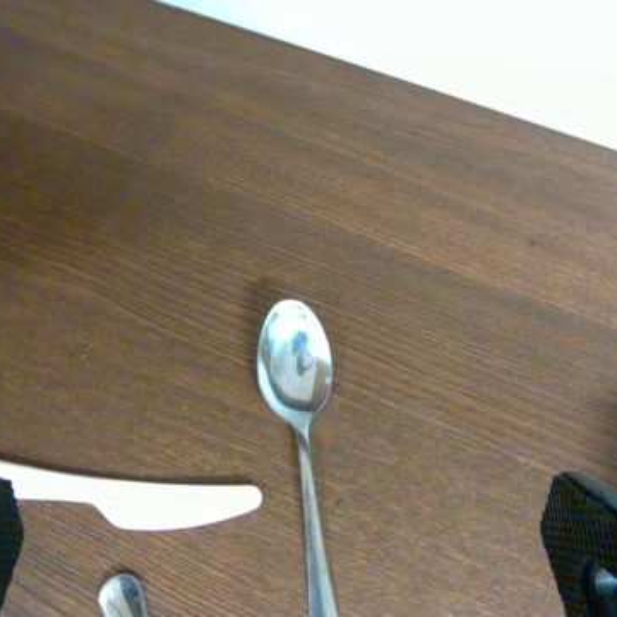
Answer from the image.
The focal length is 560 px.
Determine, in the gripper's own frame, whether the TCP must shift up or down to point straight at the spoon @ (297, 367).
down
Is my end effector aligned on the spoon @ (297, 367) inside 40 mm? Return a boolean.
false
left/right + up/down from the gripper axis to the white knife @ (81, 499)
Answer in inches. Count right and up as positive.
(-4.0, -5.3)
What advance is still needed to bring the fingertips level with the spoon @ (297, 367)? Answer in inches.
7.1
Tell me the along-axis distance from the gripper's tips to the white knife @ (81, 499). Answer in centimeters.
13.5
